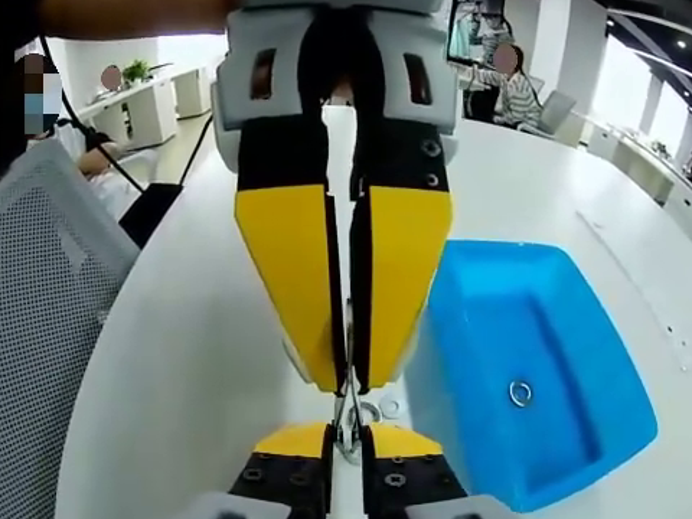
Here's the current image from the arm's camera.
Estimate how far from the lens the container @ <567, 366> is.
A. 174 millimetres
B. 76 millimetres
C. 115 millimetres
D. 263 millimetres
A. 174 millimetres
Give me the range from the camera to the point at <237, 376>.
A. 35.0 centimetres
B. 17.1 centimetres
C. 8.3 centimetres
B. 17.1 centimetres
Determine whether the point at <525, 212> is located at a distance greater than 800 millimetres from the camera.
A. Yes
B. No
B. No
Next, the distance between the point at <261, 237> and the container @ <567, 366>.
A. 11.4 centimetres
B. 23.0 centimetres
B. 23.0 centimetres
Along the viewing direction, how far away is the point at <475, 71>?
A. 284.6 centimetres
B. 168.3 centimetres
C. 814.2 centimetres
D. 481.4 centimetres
B. 168.3 centimetres
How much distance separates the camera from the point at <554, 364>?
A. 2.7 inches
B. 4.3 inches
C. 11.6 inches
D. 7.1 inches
D. 7.1 inches
